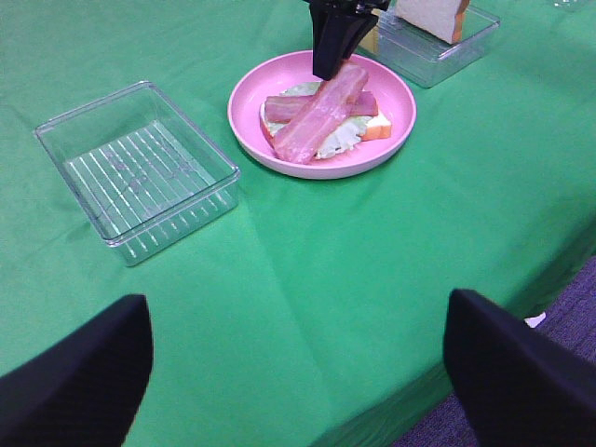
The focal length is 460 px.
The physical width of the bacon strip located at (296,142) comes out to 4.1 centimetres.
The camera is separated from the bacon strip located at (296,142) by 48.6 centimetres.
From the viewpoint of this photo, the plate is 57.5 centimetres away.
Tip to tip, the bacon strip located at (296,142) measures about 13.5 centimetres.
